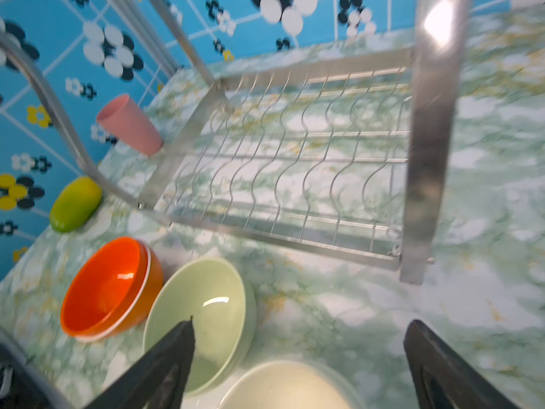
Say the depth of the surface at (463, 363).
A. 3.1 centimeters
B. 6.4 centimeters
B.
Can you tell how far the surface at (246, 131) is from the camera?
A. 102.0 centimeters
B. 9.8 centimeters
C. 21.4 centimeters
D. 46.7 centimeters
D.
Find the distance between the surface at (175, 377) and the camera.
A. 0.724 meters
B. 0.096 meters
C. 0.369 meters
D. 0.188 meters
B.
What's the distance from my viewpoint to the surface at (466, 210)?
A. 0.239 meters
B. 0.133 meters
A.
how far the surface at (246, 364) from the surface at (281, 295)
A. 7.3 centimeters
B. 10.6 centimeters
A.
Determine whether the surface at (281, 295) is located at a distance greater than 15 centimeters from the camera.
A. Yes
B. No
A.
